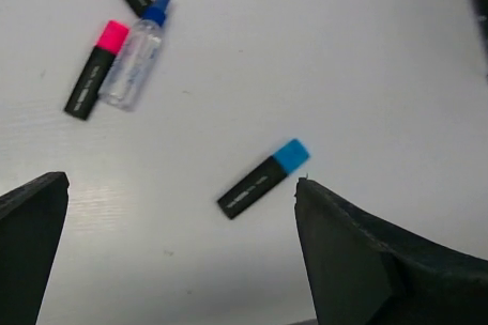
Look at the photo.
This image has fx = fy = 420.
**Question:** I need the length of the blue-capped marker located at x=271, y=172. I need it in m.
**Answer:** 0.106

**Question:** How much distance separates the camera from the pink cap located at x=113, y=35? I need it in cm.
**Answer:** 41.3

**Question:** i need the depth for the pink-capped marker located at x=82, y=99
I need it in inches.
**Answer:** 15.6

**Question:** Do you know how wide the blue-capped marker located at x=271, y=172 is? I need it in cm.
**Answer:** 2.6

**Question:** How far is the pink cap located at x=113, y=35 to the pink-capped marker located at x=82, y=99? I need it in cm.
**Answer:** 7.1

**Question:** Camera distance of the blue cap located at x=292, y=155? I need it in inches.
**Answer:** 16.5

